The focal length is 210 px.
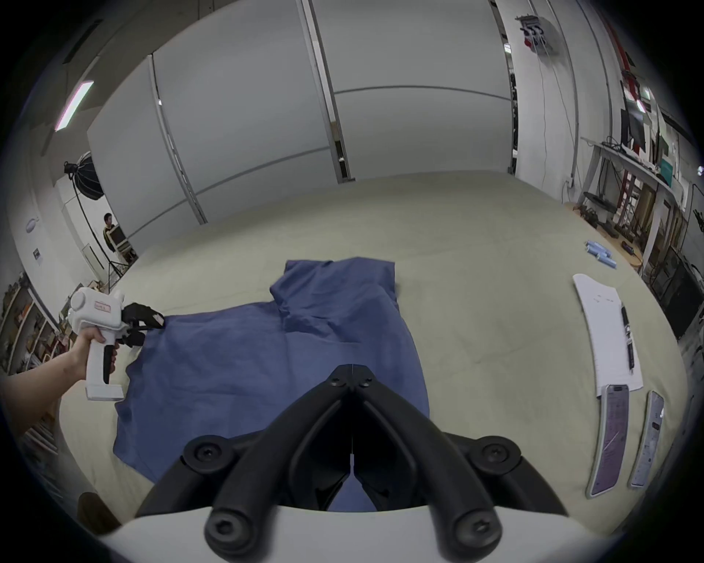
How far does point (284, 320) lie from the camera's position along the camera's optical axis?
0.27m

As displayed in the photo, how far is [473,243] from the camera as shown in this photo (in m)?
0.35

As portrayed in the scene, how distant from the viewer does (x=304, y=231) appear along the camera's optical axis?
19.55 inches

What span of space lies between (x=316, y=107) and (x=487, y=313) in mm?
1192

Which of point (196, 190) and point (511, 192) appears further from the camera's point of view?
point (196, 190)

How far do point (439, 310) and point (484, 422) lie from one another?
15.2 centimetres

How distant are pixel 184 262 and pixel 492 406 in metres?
0.81

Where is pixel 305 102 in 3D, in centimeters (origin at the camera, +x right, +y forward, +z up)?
(-24.5, 81.0, 94.6)

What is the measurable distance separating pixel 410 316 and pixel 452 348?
68 millimetres

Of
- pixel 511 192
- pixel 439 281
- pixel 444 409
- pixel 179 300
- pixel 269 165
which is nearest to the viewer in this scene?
pixel 444 409

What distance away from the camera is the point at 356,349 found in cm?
21.8

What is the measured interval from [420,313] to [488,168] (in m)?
1.42

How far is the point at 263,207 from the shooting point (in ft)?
2.46

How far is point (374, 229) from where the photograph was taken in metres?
0.44

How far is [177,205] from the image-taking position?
1.06 m

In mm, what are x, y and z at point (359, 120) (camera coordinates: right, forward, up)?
(39, 897, 862)

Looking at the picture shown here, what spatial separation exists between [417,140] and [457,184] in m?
0.59

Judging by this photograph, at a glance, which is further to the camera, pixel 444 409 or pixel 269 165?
pixel 269 165

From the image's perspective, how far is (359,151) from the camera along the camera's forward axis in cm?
101.1

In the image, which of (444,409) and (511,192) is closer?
(444,409)

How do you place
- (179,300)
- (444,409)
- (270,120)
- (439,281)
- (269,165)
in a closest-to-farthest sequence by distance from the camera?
1. (444,409)
2. (439,281)
3. (179,300)
4. (270,120)
5. (269,165)

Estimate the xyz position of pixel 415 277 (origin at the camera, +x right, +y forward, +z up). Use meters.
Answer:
(0.099, 0.315, 0.008)

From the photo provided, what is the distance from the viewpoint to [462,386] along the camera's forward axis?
0.609 feet
